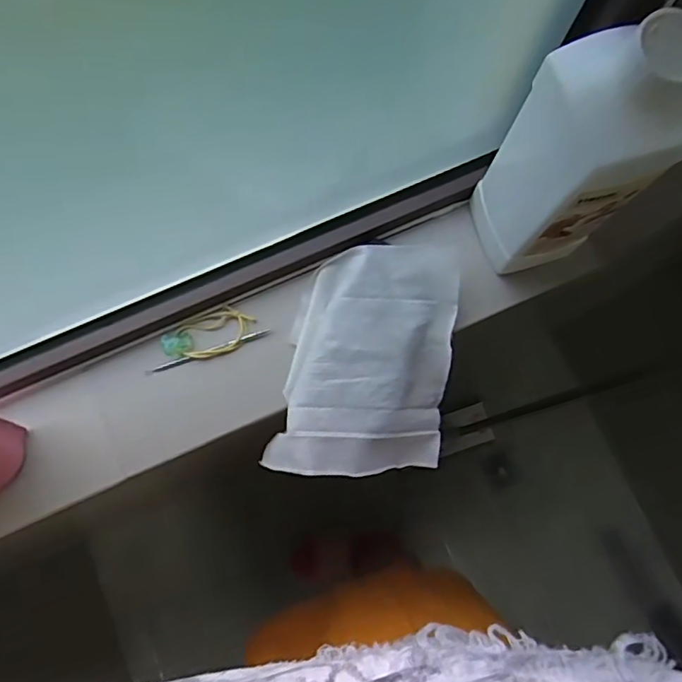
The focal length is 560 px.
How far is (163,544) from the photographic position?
4.374 feet

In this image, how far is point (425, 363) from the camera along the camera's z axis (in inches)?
19.17

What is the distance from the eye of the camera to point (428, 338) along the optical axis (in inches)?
18.98

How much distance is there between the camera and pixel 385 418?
0.46m

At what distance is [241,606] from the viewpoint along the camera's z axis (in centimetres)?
130.3

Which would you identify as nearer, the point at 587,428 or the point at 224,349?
the point at 224,349

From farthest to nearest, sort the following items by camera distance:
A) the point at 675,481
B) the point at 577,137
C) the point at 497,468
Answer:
1. the point at 497,468
2. the point at 675,481
3. the point at 577,137

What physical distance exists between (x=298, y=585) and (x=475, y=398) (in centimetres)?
64.0

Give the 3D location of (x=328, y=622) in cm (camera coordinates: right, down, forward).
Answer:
(-1.3, 30.4, 60.7)

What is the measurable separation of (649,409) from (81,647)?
4.288 feet

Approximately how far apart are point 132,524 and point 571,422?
107.3 cm

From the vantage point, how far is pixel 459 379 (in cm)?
152.5

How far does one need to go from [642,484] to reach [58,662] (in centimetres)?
136.2

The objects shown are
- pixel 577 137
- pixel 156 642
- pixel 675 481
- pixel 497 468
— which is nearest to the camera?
pixel 577 137

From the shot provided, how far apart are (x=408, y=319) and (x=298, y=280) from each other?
10.3 centimetres

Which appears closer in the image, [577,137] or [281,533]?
[577,137]

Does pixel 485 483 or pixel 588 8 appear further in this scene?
pixel 485 483

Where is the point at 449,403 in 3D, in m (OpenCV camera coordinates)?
(0.309, 0.176, 1.584)

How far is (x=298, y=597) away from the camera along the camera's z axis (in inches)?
50.78

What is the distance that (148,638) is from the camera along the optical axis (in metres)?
1.28

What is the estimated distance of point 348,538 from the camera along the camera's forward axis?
127.5 centimetres

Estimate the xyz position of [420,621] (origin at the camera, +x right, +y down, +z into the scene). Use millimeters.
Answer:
(73, 254, 510)

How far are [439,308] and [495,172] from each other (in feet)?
0.39
